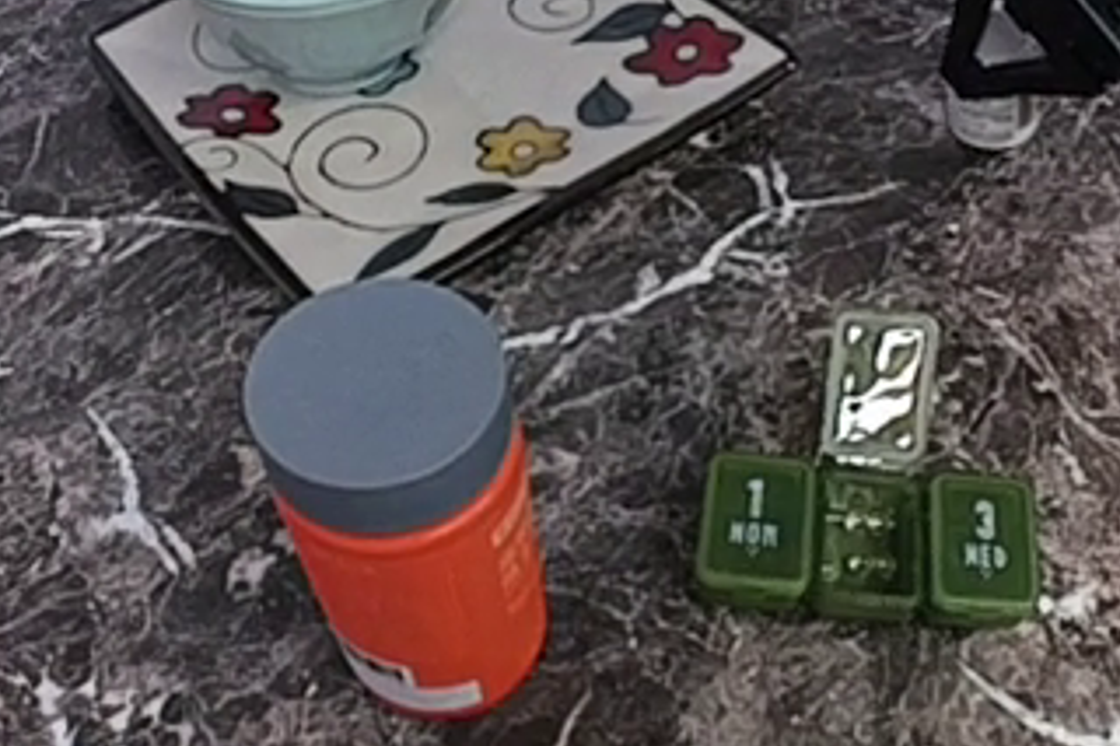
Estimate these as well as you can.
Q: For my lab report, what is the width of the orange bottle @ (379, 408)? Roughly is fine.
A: 5 centimetres
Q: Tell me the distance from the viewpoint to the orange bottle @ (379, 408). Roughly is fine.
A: I'd say 22 centimetres.
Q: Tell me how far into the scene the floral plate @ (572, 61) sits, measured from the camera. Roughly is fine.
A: About 46 centimetres from the camera.
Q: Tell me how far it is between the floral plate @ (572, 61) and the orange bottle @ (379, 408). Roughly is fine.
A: I get 26 centimetres.
